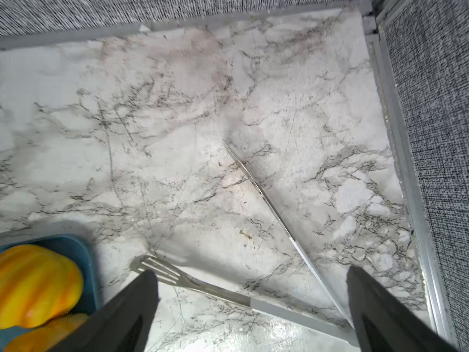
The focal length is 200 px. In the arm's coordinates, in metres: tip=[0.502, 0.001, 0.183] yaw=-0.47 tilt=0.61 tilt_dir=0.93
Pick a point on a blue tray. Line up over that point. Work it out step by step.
Blue tray: pixel (66, 245)
Spot straight below the gripper: (238, 230)
Offset right in the image ≈ -0.206 m
Offset up in the image ≈ -0.014 m
Image right, in the arm's axes = (cos(yaw), sin(yaw)) = (cos(-0.47), sin(-0.47)) = (0.892, -0.453)
Image up, in the arm's axes = (-sin(yaw), cos(yaw)) = (0.453, 0.892)
Move = offset right * image right + offset up * image up = -0.206 * (0.892, -0.453) + (-0.014) * (0.453, 0.892) = (-0.190, 0.081) m
Target = tip + move = (0.502, 0.001) + (-0.190, 0.081) = (0.312, 0.082) m
Distance to move = sqrt((-0.190)^2 + 0.081^2) = 0.207 m
Lined up before the move (within 0.02 m)? 0.207 >= 0.02, so no
